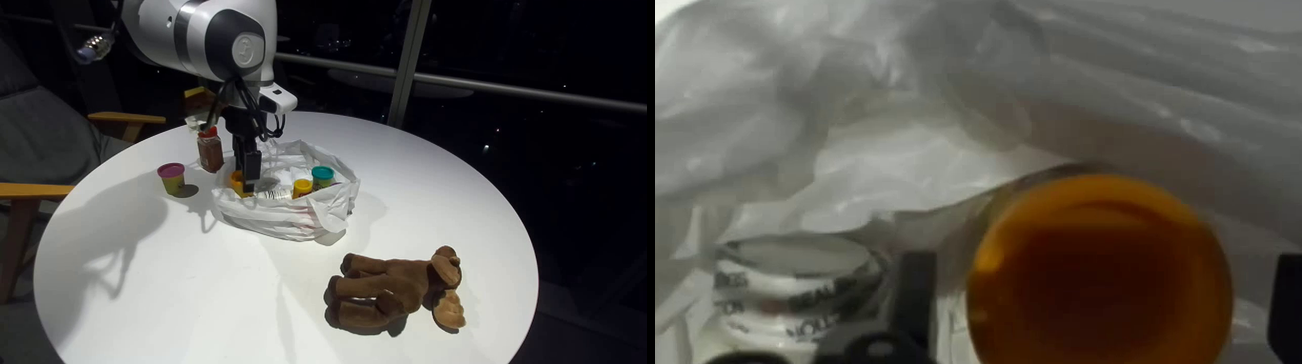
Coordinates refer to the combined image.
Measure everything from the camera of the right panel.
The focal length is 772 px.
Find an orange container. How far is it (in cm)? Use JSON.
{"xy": [1099, 304], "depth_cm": 14.8}
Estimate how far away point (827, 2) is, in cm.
12.5
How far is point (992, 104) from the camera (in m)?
0.144
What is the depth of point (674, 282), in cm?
16.6
